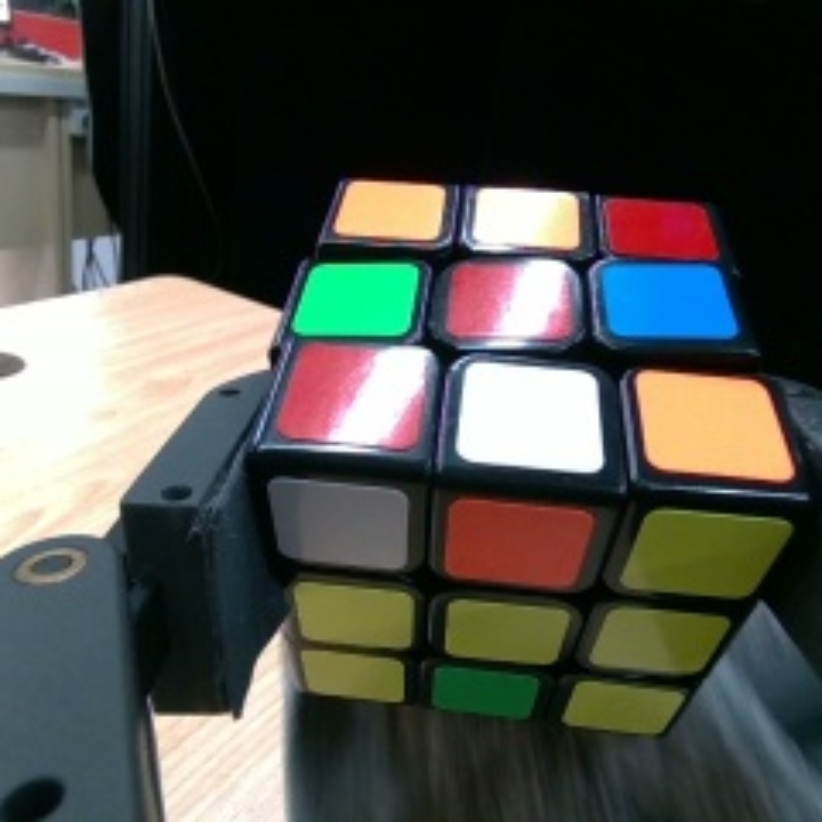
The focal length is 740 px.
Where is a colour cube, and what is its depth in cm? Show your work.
Pixel: (525, 470)
Edge pixels: (253, 432), (802, 480)
Apparent span = sqrt((802 - 253)^2 + (480 - 432)^2) = 551 px
True span ≈ 6.0 cm
Depth = focal length * true span / apparent span = 740 * 6.0 / 551 = 8.1 cm
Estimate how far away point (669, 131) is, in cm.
102.5
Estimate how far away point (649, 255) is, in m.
0.100
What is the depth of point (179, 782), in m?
0.237
